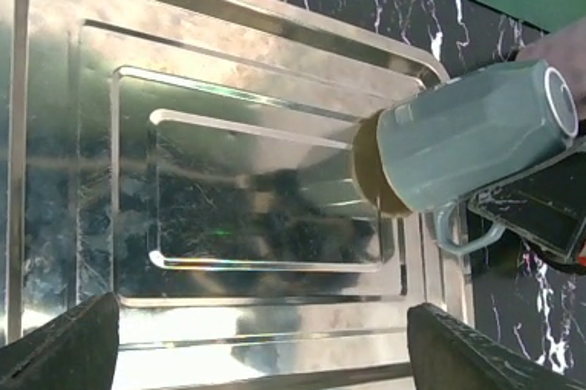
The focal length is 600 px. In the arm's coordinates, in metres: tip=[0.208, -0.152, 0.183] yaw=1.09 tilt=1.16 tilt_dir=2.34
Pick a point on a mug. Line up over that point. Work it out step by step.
Mug: at (498, 121)
Going straight down, the gripper lands at: (60, 330)
Error right in the image ≈ 0.220 m
Error up in the image ≈ 0.128 m
Image right, in the arm's axes = (cos(yaw), sin(yaw)) = (cos(1.09), sin(1.09)) = (0.462, 0.887)
Image up, in the arm's axes = (-sin(yaw), cos(yaw)) = (-0.887, 0.462)
Move = error right * image right + error up * image up = 0.220 * (0.462, 0.887) + 0.128 * (-0.887, 0.462) = (-0.012, 0.254) m
Goal = tip + move = (0.208, -0.152) + (-0.012, 0.254) = (0.196, 0.102) m
Distance to move = sqrt((-0.012)^2 + 0.254^2) = 0.254 m
Lined up already (within 0.02 m)? 0.254 >= 0.02, so no
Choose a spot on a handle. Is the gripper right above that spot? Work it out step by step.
Handle: at (444, 216)
Going straight down, the gripper lands at: (60, 330)
Error right in the image ≈ 0.282 m
Error up in the image ≈ 0.094 m
Image right, in the arm's axes = (cos(yaw), sin(yaw)) = (cos(1.09), sin(1.09)) = (0.462, 0.887)
Image up, in the arm's axes = (-sin(yaw), cos(yaw)) = (-0.887, 0.462)
Move = error right * image right + error up * image up = 0.282 * (0.462, 0.887) + 0.094 * (-0.887, 0.462) = (0.047, 0.294) m
Goal = tip + move = (0.208, -0.152) + (0.047, 0.294) = (0.255, 0.142) m
Distance to move = sqrt(0.047^2 + 0.294^2) = 0.298 m
Lined up (within 0.02 m)? 0.298 >= 0.02, so no
